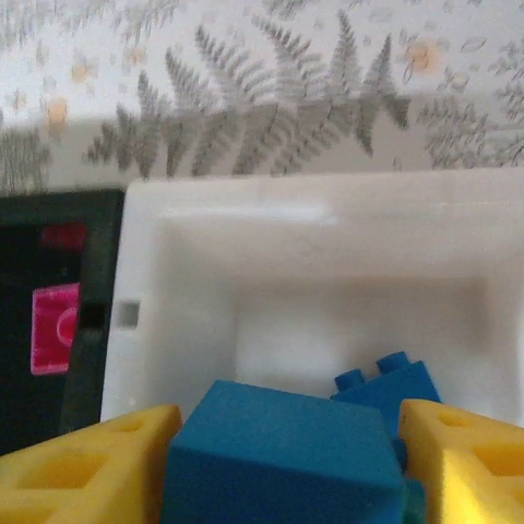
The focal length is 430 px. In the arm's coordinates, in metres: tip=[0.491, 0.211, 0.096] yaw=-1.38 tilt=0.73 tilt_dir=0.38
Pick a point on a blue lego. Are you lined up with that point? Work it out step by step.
Blue lego: at (276, 448)
Spot straight below the gripper: (290, 424)
Gap right in the image ≈ 0.001 m
Gap up in the image ≈ -0.002 m
Image right, in the arm's axes = (cos(yaw), sin(yaw)) = (cos(-1.38), sin(-1.38)) = (0.190, -0.982)
Image up, in the arm's axes = (-sin(yaw), cos(yaw)) = (0.982, 0.190)
Move = gap right × image right + gap up × image up = 0.001 × (0.190, -0.982) + (-0.002) × (0.982, 0.190) = (-0.002, -0.001) m
Target = tip + move = (0.491, 0.211) + (-0.002, -0.001) = (0.489, 0.210) m
Length of the move = √((-0.002)² + (-0.001)²) = 0.002 m
Lined up (within 0.02 m)? 0.002 < 0.02, so yes
